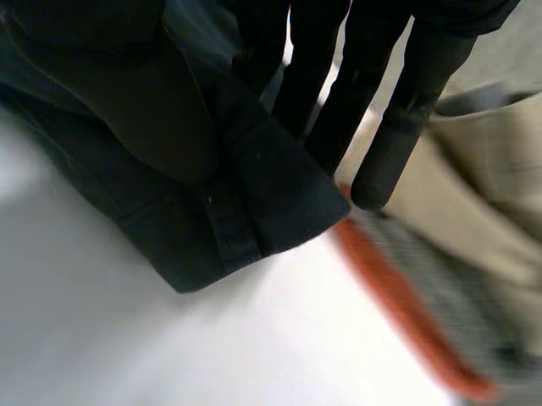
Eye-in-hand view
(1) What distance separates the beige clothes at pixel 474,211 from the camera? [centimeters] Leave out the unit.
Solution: 21.2
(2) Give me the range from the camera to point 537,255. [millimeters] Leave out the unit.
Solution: 204
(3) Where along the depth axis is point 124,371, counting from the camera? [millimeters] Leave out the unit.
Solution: 132
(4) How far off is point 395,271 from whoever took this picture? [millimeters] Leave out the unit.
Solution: 271
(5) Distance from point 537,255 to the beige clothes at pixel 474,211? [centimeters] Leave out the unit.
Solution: 4.4
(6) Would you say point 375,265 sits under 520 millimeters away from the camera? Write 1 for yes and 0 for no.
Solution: 1
